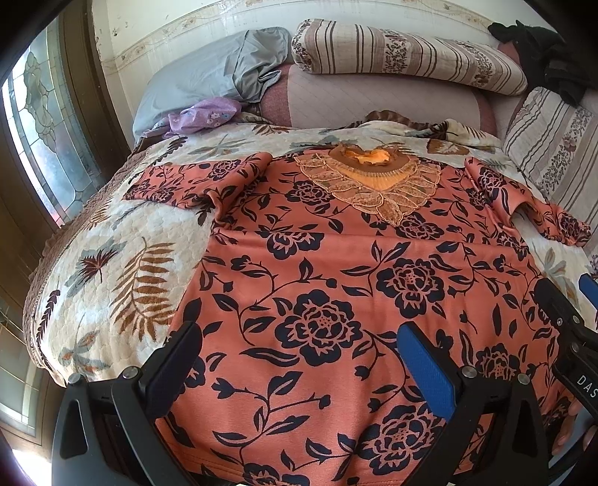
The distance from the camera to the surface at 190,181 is 40.7 cm.
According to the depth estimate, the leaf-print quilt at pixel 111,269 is 26.9 cm from the camera.
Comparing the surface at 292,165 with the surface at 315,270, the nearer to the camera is the surface at 315,270.
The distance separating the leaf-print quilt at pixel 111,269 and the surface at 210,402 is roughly 26.2 cm.
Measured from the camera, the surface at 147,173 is 46.6 cm away.
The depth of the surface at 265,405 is 15.5 cm.
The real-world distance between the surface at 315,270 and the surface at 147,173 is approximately 51.8 cm.
